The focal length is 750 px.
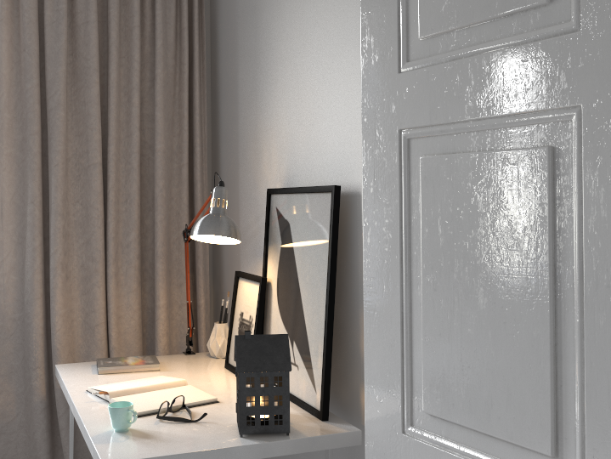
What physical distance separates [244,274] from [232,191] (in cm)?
50

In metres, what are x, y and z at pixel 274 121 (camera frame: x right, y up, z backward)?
(-0.11, 0.36, -2.50)

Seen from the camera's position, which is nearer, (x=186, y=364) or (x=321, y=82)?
(x=321, y=82)

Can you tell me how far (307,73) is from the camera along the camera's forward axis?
2.25 meters

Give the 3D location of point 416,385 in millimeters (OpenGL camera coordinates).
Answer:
(217, -305, -1506)

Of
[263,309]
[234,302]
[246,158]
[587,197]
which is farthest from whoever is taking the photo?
[246,158]

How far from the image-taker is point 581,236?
1.17 m

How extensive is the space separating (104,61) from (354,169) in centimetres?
140

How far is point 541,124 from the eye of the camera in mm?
1231

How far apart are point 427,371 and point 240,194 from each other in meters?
1.49

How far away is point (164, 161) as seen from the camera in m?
2.91

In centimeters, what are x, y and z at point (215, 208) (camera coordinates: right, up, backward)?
(-29, 7, -240)

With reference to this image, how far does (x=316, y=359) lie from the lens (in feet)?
6.73

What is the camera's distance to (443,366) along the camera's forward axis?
1.43 meters

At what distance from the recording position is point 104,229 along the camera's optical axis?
2924mm

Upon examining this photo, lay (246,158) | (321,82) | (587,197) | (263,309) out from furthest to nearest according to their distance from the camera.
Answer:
(246,158) → (263,309) → (321,82) → (587,197)

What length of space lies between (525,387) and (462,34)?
2.04 feet

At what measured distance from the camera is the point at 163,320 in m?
2.89

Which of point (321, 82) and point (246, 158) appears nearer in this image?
point (321, 82)

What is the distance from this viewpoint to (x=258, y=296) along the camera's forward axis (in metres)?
2.38

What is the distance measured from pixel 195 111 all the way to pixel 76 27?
558mm

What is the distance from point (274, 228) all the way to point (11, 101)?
3.81 ft

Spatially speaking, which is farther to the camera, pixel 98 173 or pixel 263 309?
pixel 98 173
